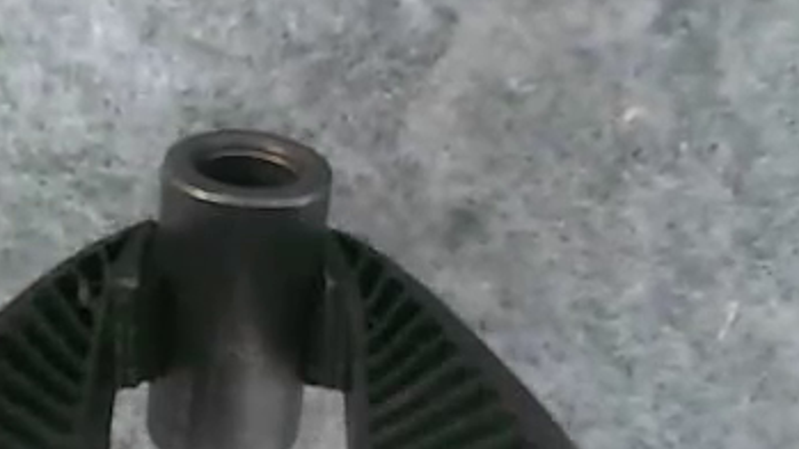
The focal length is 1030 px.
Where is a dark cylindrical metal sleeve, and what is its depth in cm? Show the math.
Location: (243, 193)
Edge pixels: (154, 292), (311, 310)
Apparent span = √((311 - 154)² + (310 - 292)²) = 158 px
Real span ≈ 1.8 cm
Distance from the camera = focal length · real span / apparent span = 1030 · 1.8 / 158 = 11.7 cm
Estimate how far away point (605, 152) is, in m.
0.134
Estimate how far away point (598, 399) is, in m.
0.141
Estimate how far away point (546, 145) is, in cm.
13.4
